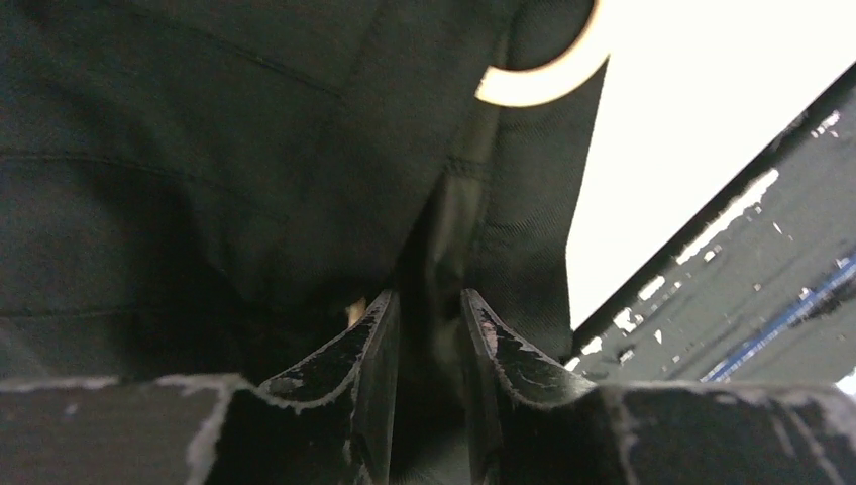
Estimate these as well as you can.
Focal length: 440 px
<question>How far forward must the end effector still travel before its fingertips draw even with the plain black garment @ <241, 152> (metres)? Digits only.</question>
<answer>0.024</answer>
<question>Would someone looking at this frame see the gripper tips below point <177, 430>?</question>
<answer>no</answer>
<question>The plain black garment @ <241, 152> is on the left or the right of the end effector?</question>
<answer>left</answer>
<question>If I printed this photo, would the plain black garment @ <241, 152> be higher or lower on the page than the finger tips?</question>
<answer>higher</answer>
